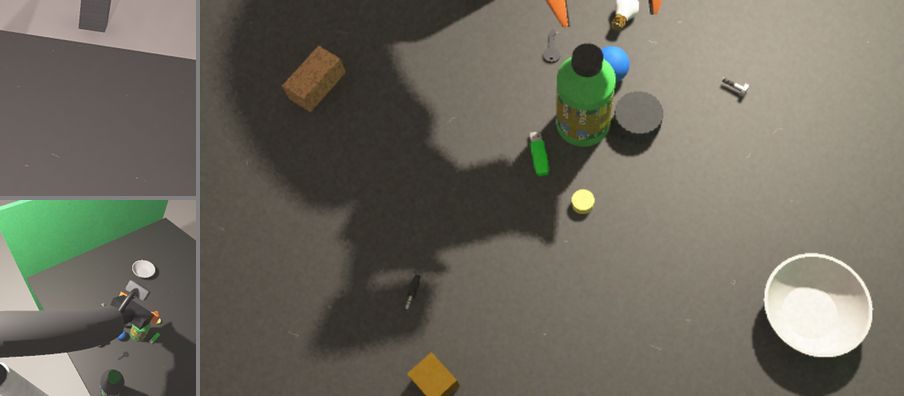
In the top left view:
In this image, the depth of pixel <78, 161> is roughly 412 mm.
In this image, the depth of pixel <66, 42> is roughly 689 mm.
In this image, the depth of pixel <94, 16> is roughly 2481 mm.
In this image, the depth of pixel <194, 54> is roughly 2393 mm.
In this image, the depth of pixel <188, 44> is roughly 2519 mm.
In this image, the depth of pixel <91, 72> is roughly 601 mm.
